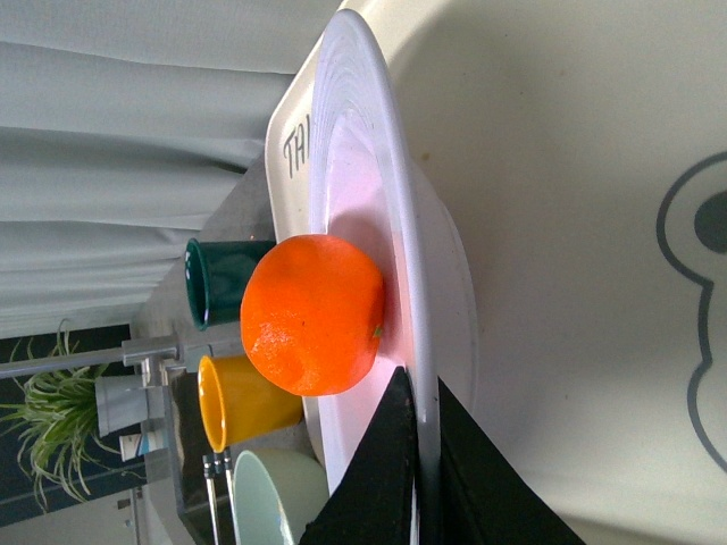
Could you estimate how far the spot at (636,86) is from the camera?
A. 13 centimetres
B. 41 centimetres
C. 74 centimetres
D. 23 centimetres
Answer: A
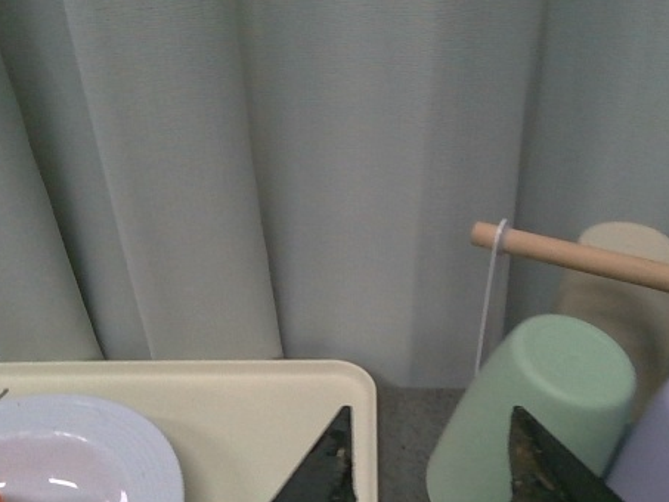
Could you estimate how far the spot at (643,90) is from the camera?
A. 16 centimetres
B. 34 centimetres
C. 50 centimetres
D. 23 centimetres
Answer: B
